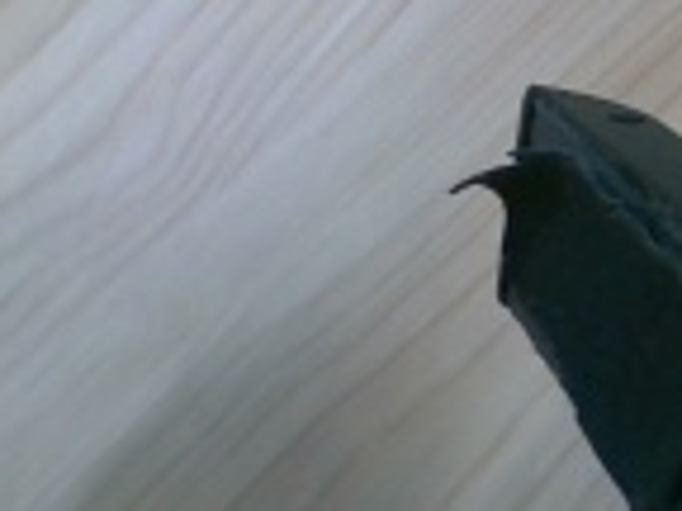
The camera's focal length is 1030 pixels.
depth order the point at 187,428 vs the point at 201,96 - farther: point at 201,96
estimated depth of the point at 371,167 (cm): 15.1
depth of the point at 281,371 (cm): 13.8
